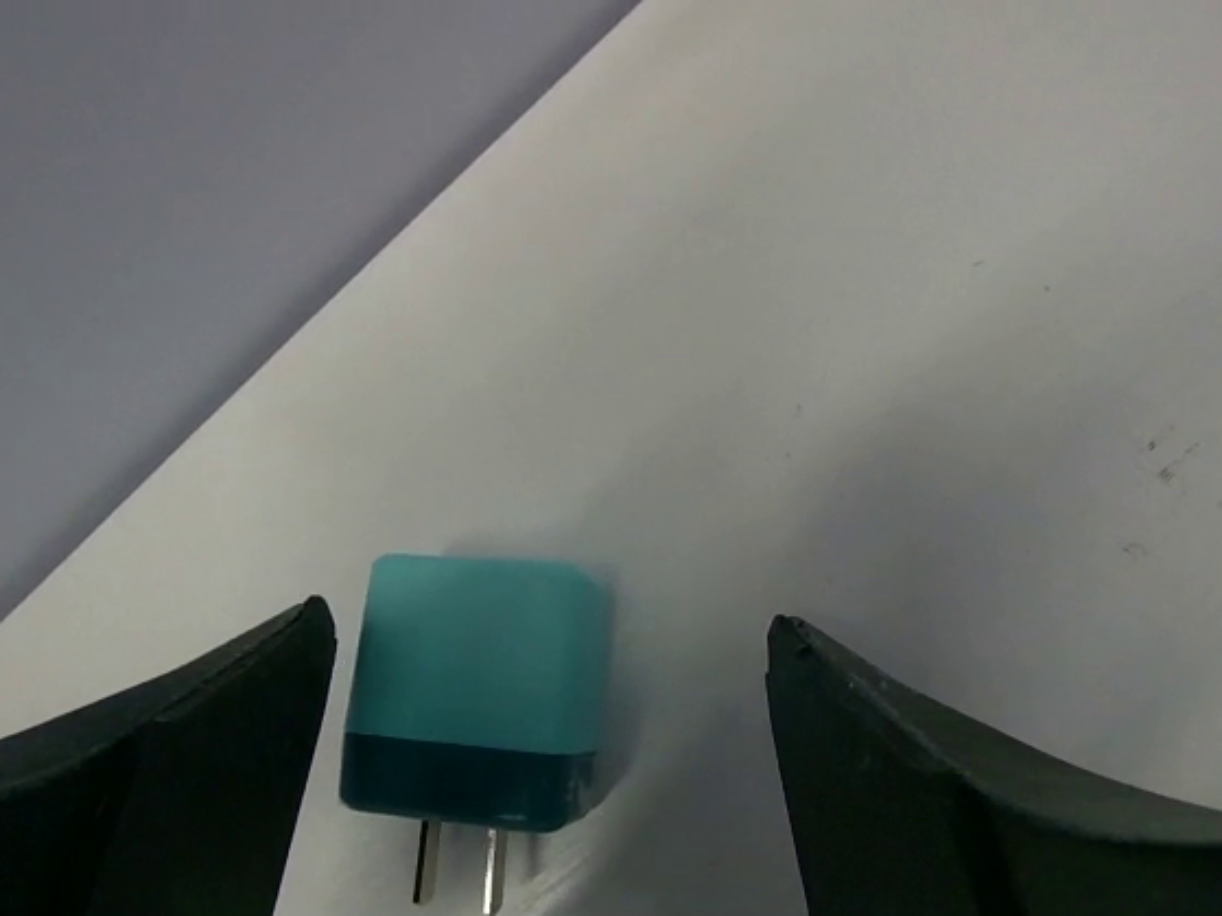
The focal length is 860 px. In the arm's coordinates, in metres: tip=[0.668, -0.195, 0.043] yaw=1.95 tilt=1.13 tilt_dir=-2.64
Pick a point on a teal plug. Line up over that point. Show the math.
Teal plug: at (473, 689)
Spot straight below the gripper: (548, 631)
Error right in the picture ≈ -0.010 m
Error up in the picture ≈ -0.010 m
Picture right, in the arm's axes = (cos(yaw), sin(yaw)) = (cos(1.95), sin(1.95)) = (-0.370, 0.929)
Picture up, in the arm's axes = (-sin(yaw), cos(yaw)) = (-0.929, -0.370)
Move = error right * picture right + error up * picture up = -0.010 * (-0.370, 0.929) + (-0.010) * (-0.929, -0.370) = (0.013, -0.006) m
Goal = tip + move = (0.668, -0.195) + (0.013, -0.006) = (0.681, -0.201) m
Distance to move = sqrt(0.013^2 + (-0.006)^2) = 0.014 m
Lined up before the move (within 0.02 m)? 0.014 < 0.02, so yes
